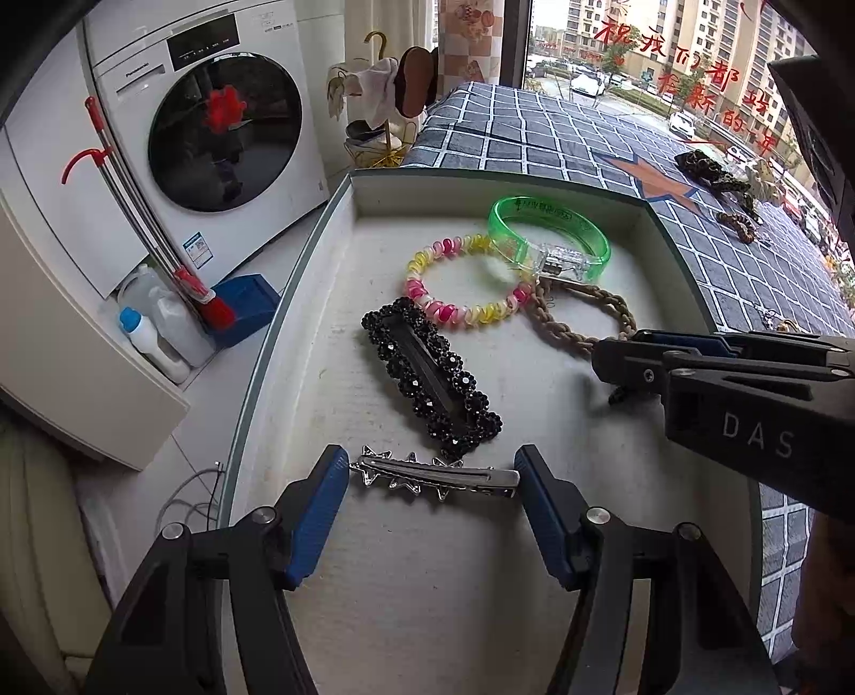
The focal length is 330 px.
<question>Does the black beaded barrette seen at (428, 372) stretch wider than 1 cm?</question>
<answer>yes</answer>
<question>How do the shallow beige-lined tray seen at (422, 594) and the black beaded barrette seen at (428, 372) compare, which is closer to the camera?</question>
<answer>shallow beige-lined tray</answer>
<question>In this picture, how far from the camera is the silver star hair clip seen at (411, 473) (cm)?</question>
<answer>12.0</answer>
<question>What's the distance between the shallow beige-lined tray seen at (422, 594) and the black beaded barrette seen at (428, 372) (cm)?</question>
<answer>9.0</answer>
